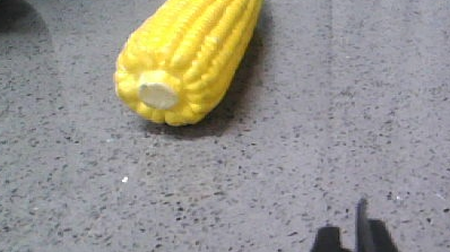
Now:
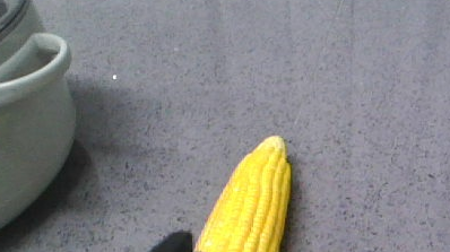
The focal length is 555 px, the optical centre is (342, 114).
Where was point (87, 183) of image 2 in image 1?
[35, 15]
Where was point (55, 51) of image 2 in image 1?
out of view
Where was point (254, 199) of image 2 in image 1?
out of view
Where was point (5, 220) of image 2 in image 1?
out of view
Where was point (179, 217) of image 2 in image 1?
hidden
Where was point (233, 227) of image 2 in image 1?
out of view
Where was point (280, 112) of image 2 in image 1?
out of view
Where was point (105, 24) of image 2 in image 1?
out of view
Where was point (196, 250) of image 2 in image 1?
on the gripper
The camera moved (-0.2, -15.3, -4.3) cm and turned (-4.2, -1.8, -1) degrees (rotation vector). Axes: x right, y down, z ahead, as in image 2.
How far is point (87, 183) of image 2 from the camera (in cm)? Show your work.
Match in image 1: (35, 15)
Lens distortion: small
Corrected for the turn = (35, 15) rotated by (4.2, 1.8, 1) degrees = (55, -31)
Disparity in y = -31 − 183 = -214 px
Pixels from centre = -31 − 114 = -145 px
Depth = (focal length × move down − pixels from centre × move ahead) / disparity = (555 × (-15.3) − (-145) × (-4.3)) / (-214) = (-8491.5 − 623.5) / (-214) = -9115 / (-214) = 42.6 cm
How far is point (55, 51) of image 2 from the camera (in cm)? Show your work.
Match in image 1: out of view, so can't triangulate
Estimated depth ≈ 36.0 cm
